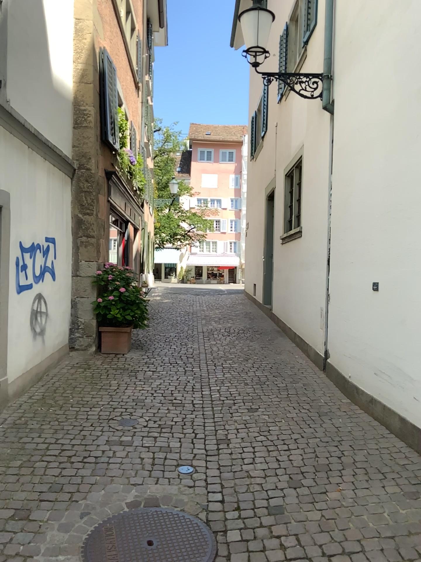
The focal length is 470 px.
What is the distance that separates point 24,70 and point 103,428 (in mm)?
3675

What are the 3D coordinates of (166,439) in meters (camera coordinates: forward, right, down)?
(3.88, -0.37, 1.33)

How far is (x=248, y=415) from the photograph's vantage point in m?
4.41

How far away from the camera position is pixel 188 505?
294 centimetres

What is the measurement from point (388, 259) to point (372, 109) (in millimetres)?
1479

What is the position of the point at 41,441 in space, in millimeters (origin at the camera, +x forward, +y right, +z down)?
(3713, -1350, 1286)

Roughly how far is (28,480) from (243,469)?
1.47 meters

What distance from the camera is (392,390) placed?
154 inches

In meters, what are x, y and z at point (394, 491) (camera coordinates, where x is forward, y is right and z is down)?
(2.98, 1.17, 1.35)

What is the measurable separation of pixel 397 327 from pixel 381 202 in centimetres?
115

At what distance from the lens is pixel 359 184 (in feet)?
15.5

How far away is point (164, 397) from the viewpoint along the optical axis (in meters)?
4.90

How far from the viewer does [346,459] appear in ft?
11.3

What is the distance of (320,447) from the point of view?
3.66 metres

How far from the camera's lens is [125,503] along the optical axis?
116 inches

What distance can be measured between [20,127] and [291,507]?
4116mm

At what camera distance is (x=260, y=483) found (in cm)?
317

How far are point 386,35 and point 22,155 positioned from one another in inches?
144
